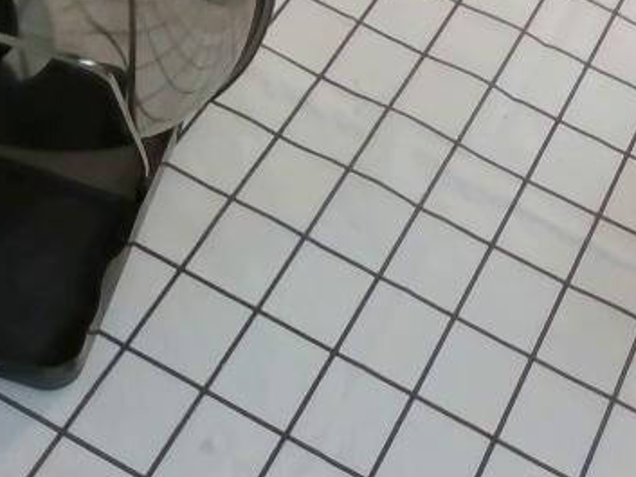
I'd like the distance from the camera to the point at (534, 306). Answer in cm. Tell me briefly.
Around 52.5 centimetres.

Farther one, the point at (81, 117) or the point at (624, 101)? Tell me briefly.
The farther one is the point at (624, 101).

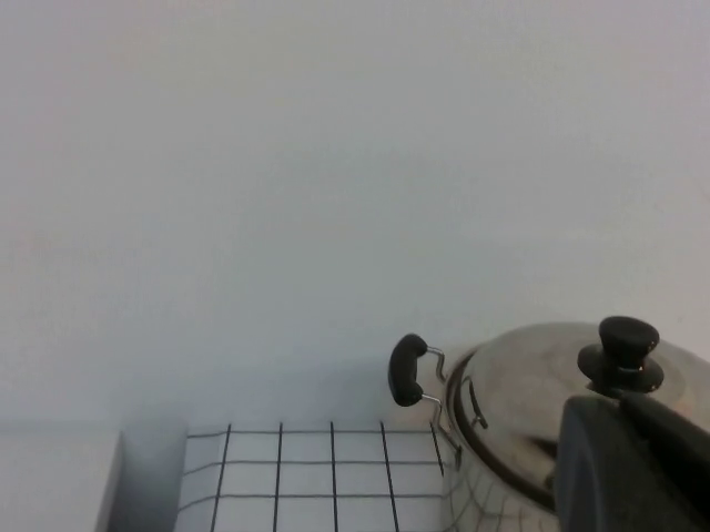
I'd like the distance from the camera to the point at (379, 470). Answer in cm. Tell me briefly.
Around 61.3 centimetres.

